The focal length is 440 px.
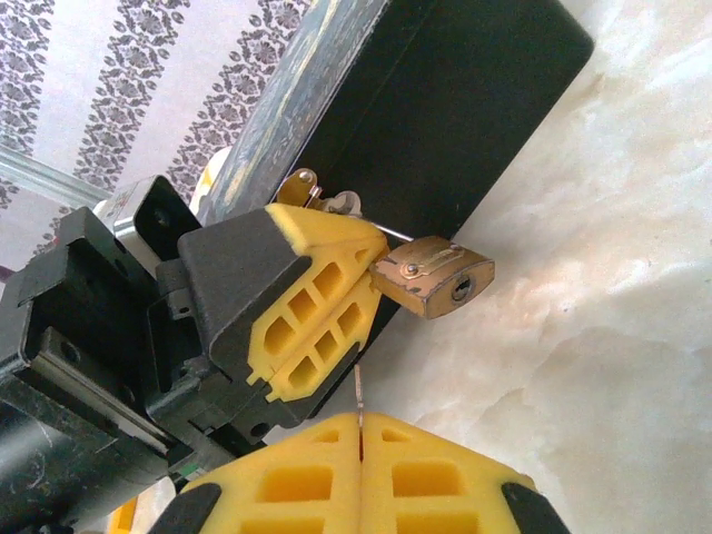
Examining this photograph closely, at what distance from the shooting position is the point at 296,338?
0.125 metres

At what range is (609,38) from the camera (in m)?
0.178

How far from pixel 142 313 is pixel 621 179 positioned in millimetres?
161

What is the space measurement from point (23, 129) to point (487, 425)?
2.809 feet

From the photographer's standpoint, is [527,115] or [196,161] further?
[196,161]

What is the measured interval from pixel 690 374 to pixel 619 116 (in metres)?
0.097

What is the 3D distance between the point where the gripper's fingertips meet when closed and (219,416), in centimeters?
4.6

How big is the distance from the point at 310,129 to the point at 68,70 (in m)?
0.634

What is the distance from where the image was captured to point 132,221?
164 millimetres

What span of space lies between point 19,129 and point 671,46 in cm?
87.6

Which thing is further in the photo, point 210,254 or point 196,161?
point 196,161

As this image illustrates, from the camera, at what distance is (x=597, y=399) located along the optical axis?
0.126 meters

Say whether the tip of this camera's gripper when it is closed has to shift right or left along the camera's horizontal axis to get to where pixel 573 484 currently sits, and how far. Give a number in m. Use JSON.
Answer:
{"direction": "right", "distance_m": 0.061}

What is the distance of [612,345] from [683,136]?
70 mm

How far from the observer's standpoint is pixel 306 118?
171 millimetres

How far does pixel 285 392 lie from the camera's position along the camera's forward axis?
0.428 feet

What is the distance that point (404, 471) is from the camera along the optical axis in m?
0.071

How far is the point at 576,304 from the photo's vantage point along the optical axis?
143mm

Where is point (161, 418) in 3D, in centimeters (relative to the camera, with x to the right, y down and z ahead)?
(-4.8, 3.7, 10.8)

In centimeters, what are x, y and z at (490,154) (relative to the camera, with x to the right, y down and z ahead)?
(5.9, -5.2, 19.2)

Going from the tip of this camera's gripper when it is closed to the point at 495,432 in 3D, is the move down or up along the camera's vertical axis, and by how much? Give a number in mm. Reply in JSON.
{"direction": "down", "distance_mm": 20}

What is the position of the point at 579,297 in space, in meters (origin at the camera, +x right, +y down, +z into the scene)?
(0.073, 0.009, 0.144)

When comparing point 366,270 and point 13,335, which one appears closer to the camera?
point 13,335

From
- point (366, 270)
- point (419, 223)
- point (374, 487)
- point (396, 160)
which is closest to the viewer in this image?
point (374, 487)

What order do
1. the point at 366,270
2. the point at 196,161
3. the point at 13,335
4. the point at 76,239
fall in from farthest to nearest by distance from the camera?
the point at 196,161 > the point at 366,270 > the point at 76,239 > the point at 13,335

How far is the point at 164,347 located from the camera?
117 mm

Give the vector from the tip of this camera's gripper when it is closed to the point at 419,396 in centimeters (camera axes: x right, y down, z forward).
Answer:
(2.6, 1.8, 9.3)
